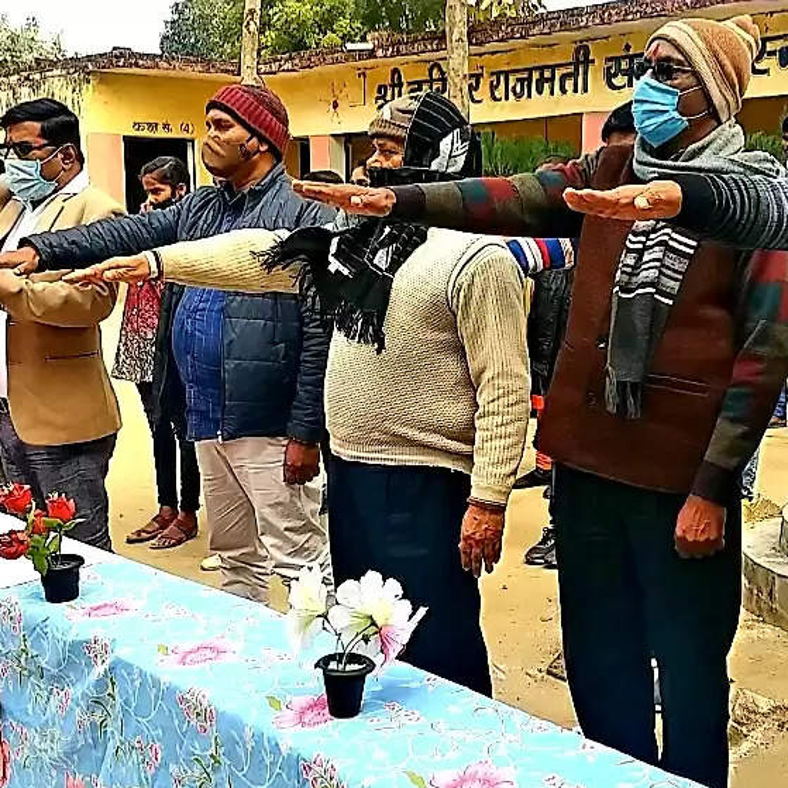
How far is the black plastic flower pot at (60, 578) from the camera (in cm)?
237.1
